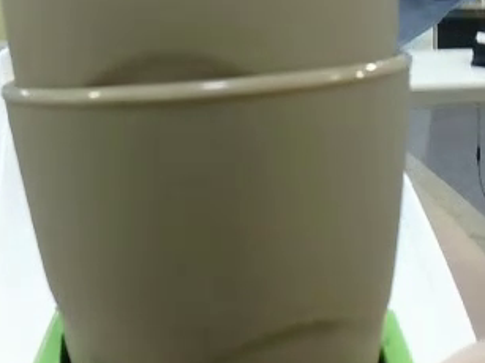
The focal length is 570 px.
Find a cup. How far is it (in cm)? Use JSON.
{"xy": [182, 199], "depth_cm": 8.1}
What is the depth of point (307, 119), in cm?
7.9
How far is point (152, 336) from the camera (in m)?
0.092
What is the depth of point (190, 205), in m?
0.082
